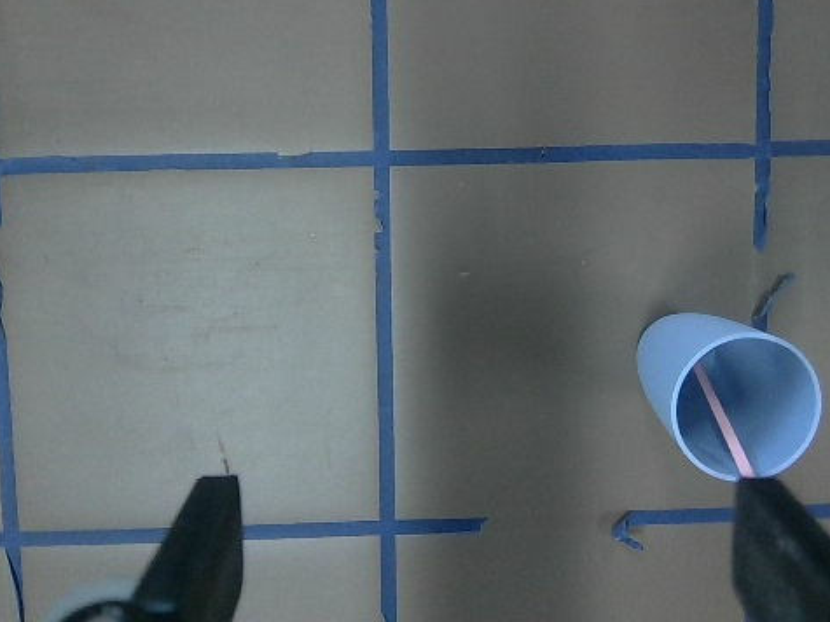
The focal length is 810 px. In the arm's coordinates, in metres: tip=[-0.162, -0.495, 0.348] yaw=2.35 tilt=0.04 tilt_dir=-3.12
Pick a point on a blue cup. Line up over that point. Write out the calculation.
Blue cup: pixel (766, 381)
Spot straight below the gripper: (423, 253)
Gap right in the image: about 0.196 m
Gap up in the image: about -0.068 m
Image right, in the arm's axes = (cos(yaw), sin(yaw)) = (cos(2.35), sin(2.35)) = (-0.703, 0.711)
Image up, in the arm's axes = (-sin(yaw), cos(yaw)) = (-0.711, -0.703)
Move = gap right * image right + gap up * image up = 0.196 * (-0.703, 0.711) + (-0.068) * (-0.711, -0.703) = (-0.089, 0.187) m
Goal = tip + move = (-0.162, -0.495) + (-0.089, 0.187) = (-0.251, -0.308) m
Length of the move = sqrt((-0.089)^2 + 0.187^2) = 0.207 m
Lined up to begin with (within 0.02 m)? 0.207 >= 0.02, so no
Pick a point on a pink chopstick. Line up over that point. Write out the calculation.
Pink chopstick: pixel (703, 381)
Spot straight below the gripper: (423, 253)
Gap right in the image: about 0.171 m
Gap up in the image: about -0.077 m
Image right, in the arm's axes = (cos(yaw), sin(yaw)) = (cos(2.35), sin(2.35)) = (-0.703, 0.711)
Image up, in the arm's axes = (-sin(yaw), cos(yaw)) = (-0.711, -0.703)
Move = gap right * image right + gap up * image up = 0.171 * (-0.703, 0.711) + (-0.077) * (-0.711, -0.703) = (-0.065, 0.176) m
Goal = tip + move = (-0.162, -0.495) + (-0.065, 0.176) = (-0.227, -0.319) m
Length of the move = sqrt((-0.065)^2 + 0.176^2) = 0.188 m
Lined up to begin with (within 0.02 m)? 0.188 >= 0.02, so no
